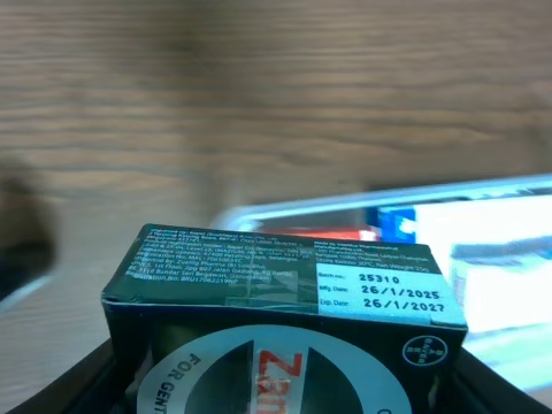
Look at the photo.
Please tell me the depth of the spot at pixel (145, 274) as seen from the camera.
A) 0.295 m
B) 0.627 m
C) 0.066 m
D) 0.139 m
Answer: C)
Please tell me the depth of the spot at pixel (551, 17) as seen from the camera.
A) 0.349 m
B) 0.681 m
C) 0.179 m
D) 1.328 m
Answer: A)
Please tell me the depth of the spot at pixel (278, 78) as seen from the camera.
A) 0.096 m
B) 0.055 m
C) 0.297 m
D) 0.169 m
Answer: C)
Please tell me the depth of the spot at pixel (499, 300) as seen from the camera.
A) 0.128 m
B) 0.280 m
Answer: B)
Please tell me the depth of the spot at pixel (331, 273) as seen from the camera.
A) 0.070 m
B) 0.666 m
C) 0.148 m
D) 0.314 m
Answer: A)
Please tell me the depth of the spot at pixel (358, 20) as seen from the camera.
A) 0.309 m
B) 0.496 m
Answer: A)
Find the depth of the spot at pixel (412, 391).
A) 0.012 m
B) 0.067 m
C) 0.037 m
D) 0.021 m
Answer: B)
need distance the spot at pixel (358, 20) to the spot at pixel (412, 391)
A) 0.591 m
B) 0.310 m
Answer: B)
